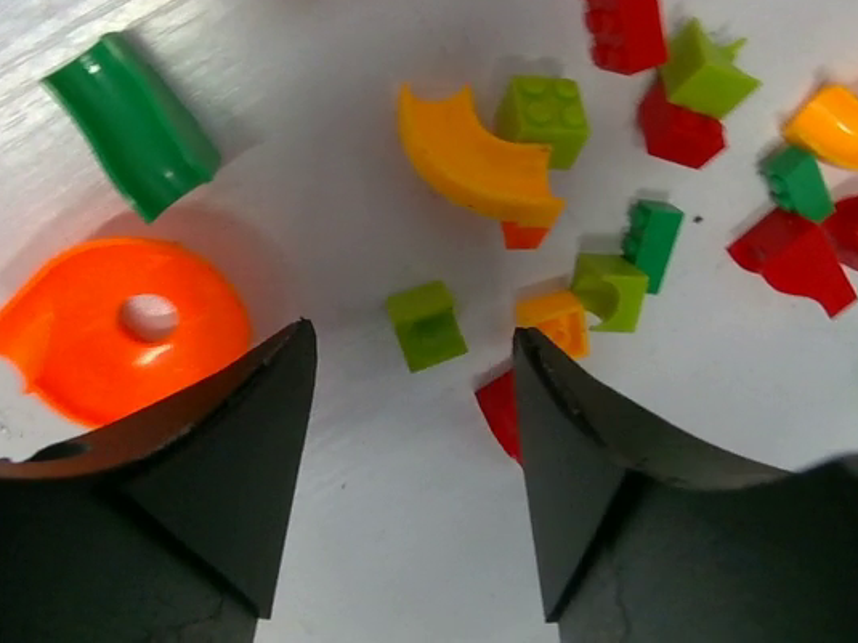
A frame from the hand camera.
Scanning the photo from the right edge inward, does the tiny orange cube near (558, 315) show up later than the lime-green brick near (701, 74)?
yes

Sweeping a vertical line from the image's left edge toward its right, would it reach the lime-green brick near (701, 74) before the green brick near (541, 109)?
no

